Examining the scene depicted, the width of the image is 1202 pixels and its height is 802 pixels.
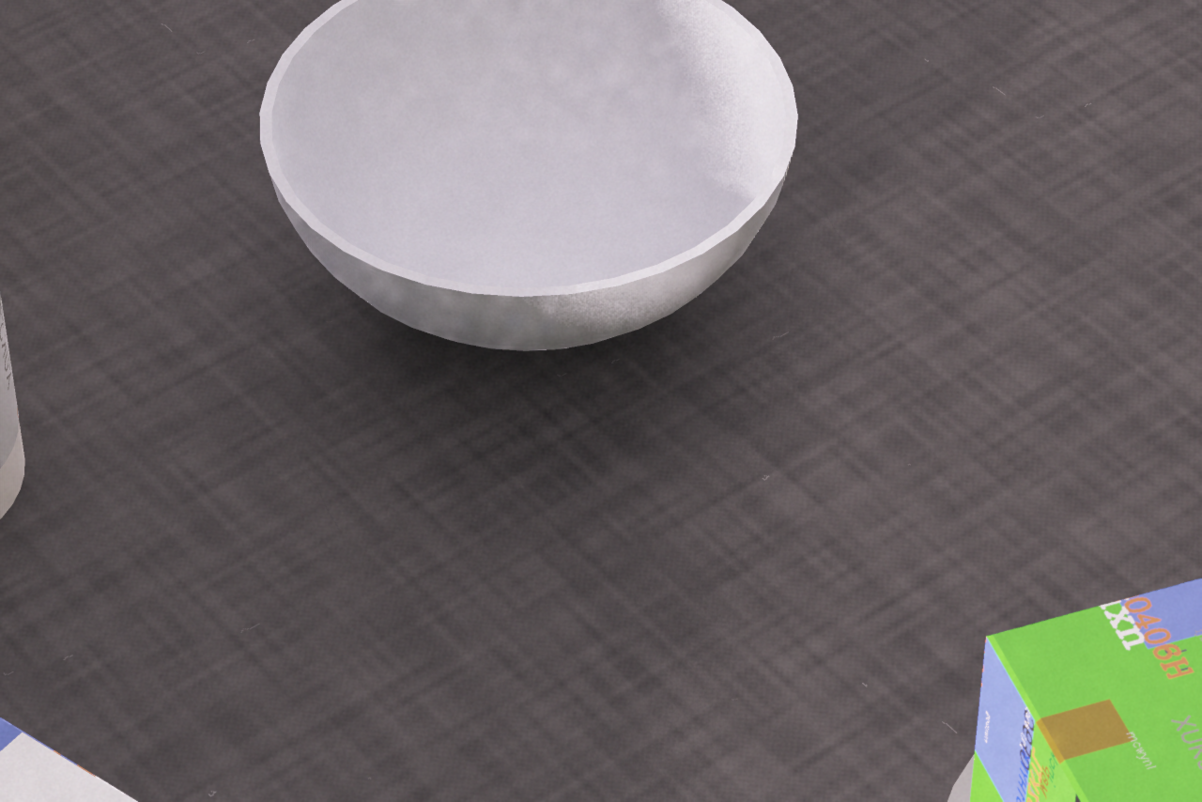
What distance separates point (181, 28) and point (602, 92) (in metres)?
0.127

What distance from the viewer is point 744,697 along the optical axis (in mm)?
906

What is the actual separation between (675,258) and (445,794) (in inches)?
5.78

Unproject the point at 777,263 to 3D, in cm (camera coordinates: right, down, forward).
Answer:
(4.6, -3.6, 101.4)

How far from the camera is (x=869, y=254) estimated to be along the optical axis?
1016 mm

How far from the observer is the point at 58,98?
1.062 m

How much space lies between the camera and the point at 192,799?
88.4cm

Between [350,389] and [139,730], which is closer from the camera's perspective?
[139,730]

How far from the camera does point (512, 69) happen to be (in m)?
1.040

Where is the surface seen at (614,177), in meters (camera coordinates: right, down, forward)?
(0.004, -0.059, 1.031)

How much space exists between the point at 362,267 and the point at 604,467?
0.255 ft

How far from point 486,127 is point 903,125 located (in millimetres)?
113

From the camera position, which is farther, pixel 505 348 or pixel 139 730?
pixel 505 348

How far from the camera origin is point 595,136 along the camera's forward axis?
3.403ft

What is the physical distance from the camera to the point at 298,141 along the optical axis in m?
1.001

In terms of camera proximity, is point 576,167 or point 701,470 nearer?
point 701,470

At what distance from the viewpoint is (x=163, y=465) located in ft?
3.153

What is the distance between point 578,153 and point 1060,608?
0.197 meters

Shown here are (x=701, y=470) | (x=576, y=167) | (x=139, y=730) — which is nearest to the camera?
(x=139, y=730)

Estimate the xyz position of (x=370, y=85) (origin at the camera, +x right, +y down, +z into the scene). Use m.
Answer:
(-0.061, -0.083, 1.026)

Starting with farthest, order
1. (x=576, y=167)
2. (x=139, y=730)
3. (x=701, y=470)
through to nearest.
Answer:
(x=576, y=167) → (x=701, y=470) → (x=139, y=730)

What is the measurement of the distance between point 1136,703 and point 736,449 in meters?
0.343

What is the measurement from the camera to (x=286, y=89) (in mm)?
997
